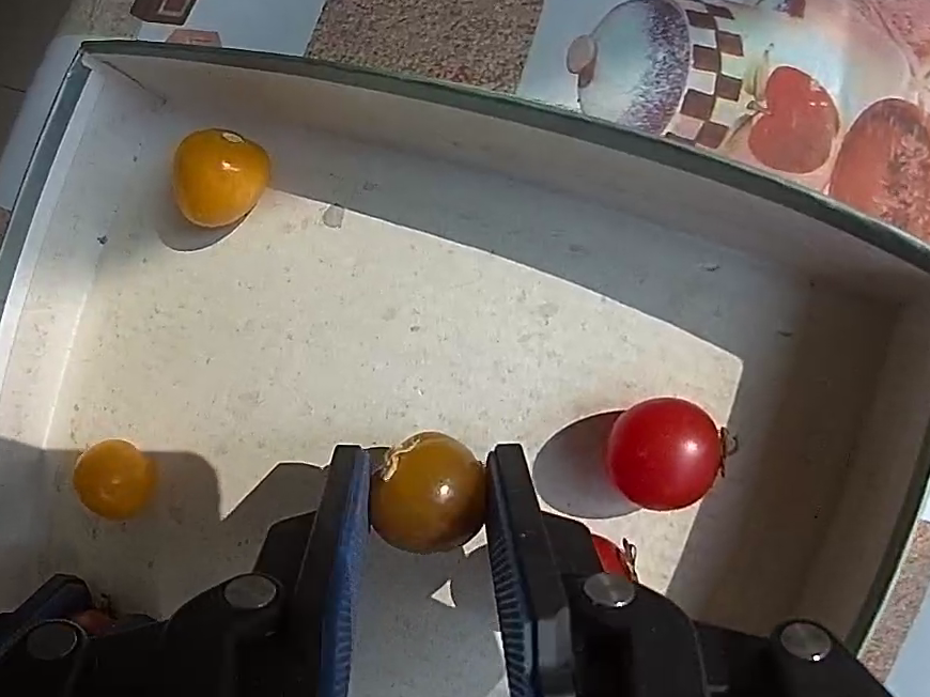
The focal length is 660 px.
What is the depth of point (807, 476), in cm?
11.6
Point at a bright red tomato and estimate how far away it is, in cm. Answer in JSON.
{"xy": [664, 454], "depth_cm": 10.9}
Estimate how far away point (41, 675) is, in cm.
5.7
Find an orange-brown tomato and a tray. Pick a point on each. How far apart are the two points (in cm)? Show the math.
Orange-brown tomato: at (429, 497), depth ≈ 11.4 cm
Tray: at (546, 118), depth ≈ 11.3 cm
Gap in the image plane ≈ 7.1 cm
Depth gap = 11.4 − 11.3 = 0.1 cm
Straight-line distance = √(gap in the image plane² + depth gap²) = √(7.1² + 0.1²) = 7.1 cm
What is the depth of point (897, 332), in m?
0.106
